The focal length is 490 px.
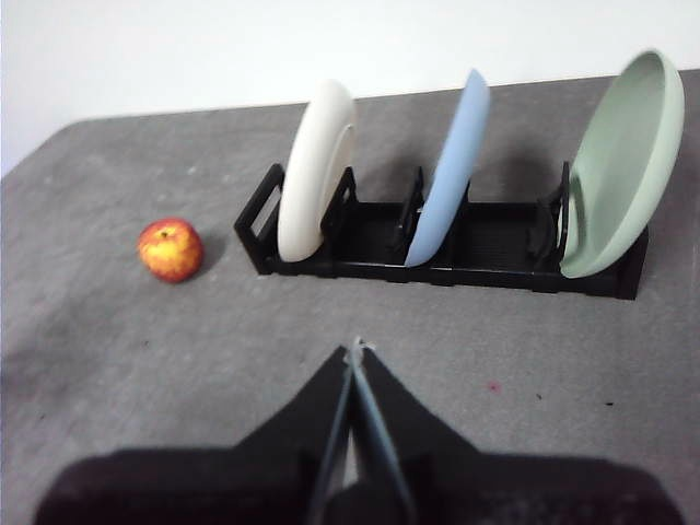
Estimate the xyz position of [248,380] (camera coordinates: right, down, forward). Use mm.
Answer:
(-107, 116, 480)

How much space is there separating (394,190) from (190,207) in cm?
29.8

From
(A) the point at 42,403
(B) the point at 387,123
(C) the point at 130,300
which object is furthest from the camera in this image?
(B) the point at 387,123

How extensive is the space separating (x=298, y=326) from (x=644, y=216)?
0.328 m

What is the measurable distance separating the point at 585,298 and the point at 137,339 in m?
0.469

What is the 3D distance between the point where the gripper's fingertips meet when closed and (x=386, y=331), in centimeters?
35.5

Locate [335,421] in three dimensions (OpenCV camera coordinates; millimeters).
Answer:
(-4, 30, 92)

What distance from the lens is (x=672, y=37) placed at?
2.102ft

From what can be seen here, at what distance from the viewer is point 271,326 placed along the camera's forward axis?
52.2cm

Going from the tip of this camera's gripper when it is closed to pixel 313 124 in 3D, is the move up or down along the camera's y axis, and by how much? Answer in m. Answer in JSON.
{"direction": "up", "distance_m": 0.144}

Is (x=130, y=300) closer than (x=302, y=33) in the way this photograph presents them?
Yes

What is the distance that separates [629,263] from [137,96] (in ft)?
2.936

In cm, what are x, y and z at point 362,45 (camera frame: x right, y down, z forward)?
(0.6, -33.2, 76.0)

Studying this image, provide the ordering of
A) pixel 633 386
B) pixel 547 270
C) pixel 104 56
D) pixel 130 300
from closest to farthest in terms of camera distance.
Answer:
1. pixel 633 386
2. pixel 547 270
3. pixel 130 300
4. pixel 104 56

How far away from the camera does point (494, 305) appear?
0.477 meters

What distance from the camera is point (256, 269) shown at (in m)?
0.580

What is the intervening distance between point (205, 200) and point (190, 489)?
70.2 centimetres

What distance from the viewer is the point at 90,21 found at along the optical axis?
0.856 meters

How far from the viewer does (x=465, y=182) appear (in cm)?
41.0

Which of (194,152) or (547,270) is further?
(194,152)

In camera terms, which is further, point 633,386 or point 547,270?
point 547,270

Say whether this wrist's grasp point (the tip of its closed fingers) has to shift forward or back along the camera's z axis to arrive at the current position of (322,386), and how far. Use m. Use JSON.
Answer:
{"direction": "back", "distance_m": 0.032}

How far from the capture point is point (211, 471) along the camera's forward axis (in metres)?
0.054

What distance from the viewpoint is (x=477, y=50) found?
0.719 meters

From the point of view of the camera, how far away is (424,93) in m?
0.783

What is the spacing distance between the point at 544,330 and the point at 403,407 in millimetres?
388

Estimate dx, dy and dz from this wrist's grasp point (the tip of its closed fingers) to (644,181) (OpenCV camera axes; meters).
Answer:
(0.197, -0.081, 0.207)
